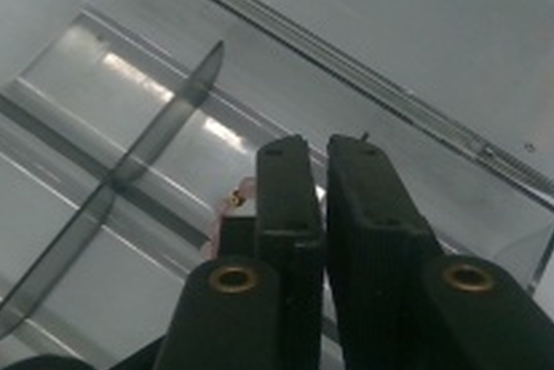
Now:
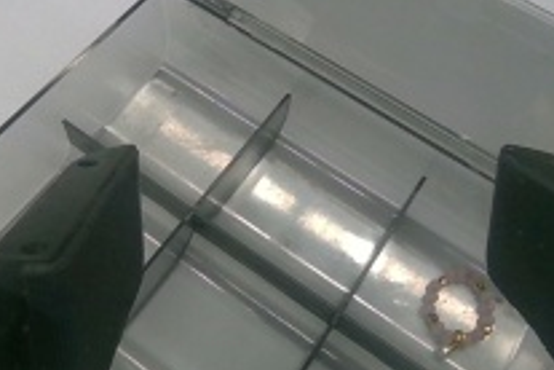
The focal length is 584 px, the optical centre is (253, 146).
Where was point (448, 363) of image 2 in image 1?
hidden
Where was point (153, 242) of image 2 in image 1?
[71, 205]
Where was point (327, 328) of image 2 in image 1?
hidden
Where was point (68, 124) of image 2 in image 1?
out of view
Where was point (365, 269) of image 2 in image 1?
hidden
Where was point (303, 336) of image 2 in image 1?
hidden
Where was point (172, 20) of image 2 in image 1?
out of view
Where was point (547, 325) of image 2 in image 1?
on the gripper
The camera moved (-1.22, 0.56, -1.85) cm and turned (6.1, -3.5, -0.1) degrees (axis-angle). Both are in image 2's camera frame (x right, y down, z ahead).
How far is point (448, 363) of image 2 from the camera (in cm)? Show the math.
Match in image 1: hidden, so can't triangulate
Estimated depth ~ 20.0 cm
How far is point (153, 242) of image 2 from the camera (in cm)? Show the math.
Match in image 1: (71, 205)
Lens distortion: small
With the camera's turn undone = (71, 205) rotated by (-6.1, 3.5, 0.1) degrees = (107, 267)
Parallax in x = 107 - 153 = -46 px
Pixels from centre = 107 - 253 = -146 px
Depth = (focal length * move right - pixels from centre * move ahead) / parallax = (584 * (-1.22) - (-146) * (-1.85)) / (-46) = (-712.48 - 270.1) / (-46) = -982.58 / (-46) = 21.4 cm
